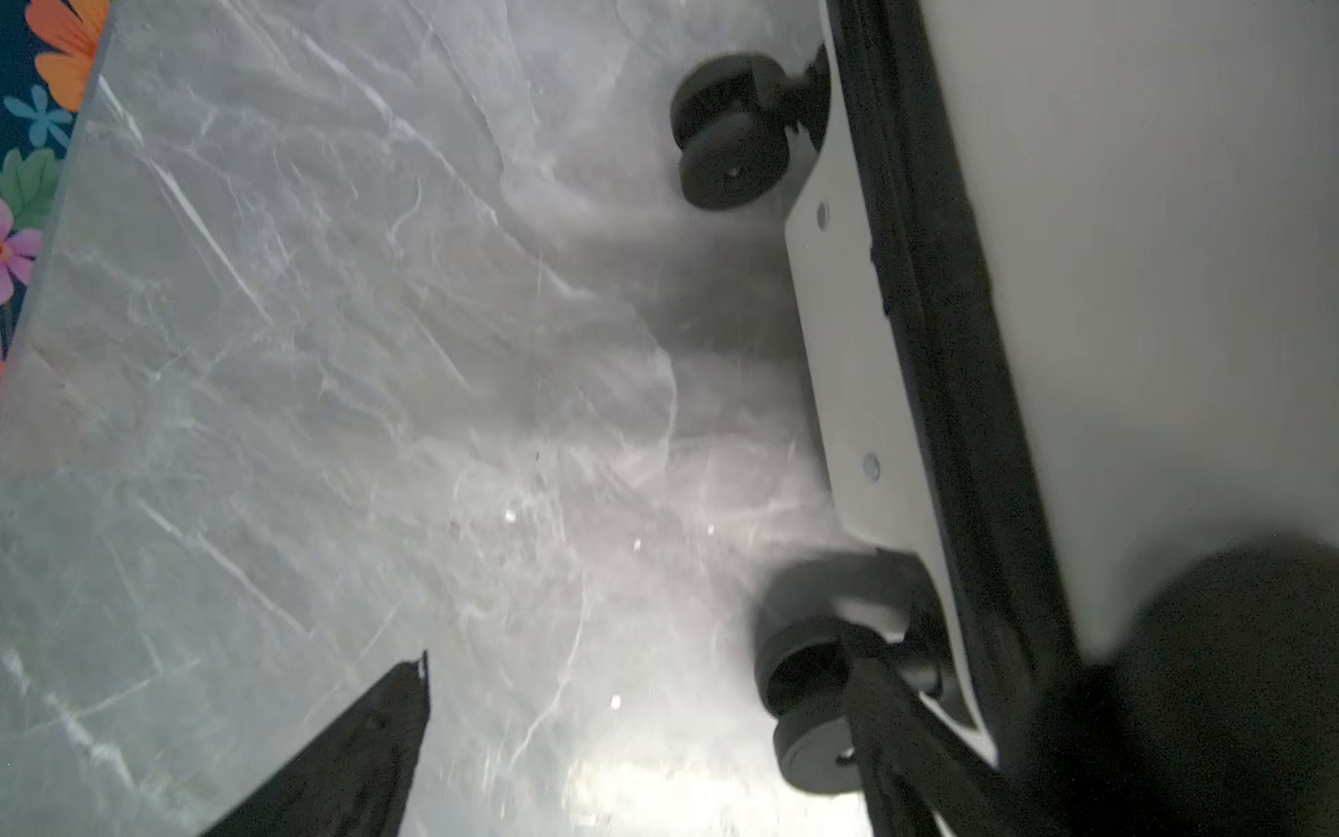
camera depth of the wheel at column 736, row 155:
234 millimetres
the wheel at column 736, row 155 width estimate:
56 millimetres
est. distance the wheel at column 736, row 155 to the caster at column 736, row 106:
20 millimetres
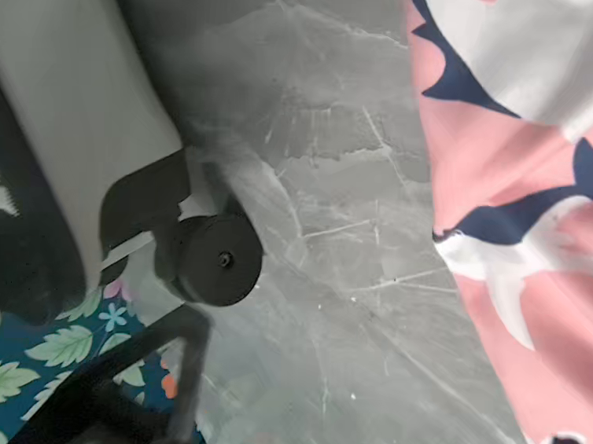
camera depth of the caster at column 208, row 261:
345 millimetres
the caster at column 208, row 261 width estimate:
70 millimetres
